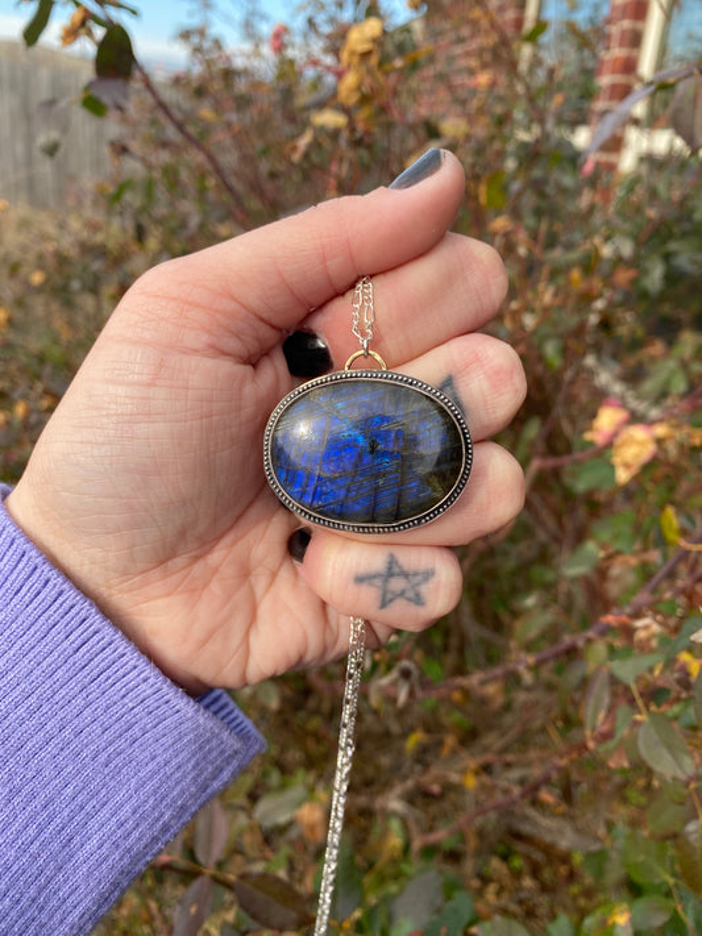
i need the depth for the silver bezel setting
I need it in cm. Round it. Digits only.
18
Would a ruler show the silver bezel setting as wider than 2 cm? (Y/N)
Y
